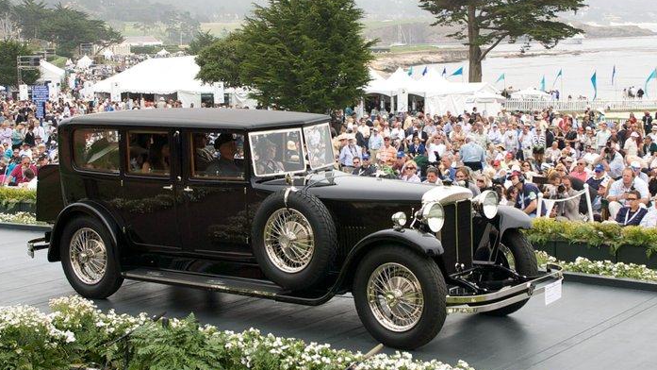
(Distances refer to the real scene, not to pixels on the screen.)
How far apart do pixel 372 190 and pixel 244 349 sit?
207 cm

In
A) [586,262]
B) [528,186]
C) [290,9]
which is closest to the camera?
[586,262]

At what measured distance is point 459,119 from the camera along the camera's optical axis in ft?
103

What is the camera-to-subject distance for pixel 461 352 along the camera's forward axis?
8352 mm

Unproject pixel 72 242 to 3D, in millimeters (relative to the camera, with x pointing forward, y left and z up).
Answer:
(10426, 2746, -611)

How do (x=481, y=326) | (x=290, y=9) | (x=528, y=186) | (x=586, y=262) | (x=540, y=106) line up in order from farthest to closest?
(x=540, y=106) → (x=290, y=9) → (x=528, y=186) → (x=586, y=262) → (x=481, y=326)

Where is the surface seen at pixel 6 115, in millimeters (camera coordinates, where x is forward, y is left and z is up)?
(39905, 13223, 2842)

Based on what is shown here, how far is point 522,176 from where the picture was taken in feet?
52.9

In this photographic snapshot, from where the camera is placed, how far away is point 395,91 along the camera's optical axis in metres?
40.6

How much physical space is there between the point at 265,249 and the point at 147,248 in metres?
1.77

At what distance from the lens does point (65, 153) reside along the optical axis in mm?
10737

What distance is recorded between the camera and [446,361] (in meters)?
8.09

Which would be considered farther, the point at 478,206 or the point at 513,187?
the point at 513,187

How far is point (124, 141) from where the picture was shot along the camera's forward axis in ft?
33.2

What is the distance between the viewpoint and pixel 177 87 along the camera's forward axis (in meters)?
47.3

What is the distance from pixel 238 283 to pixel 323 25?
29767mm

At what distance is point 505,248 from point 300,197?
2126 mm

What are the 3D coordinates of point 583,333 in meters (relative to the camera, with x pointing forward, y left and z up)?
(8.81, -2.30, -1.34)

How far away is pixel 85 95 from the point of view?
61.0 m

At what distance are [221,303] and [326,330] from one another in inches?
62.6

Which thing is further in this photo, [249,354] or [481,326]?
[481,326]

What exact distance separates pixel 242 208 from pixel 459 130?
16641 mm

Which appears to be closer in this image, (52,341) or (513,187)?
(52,341)
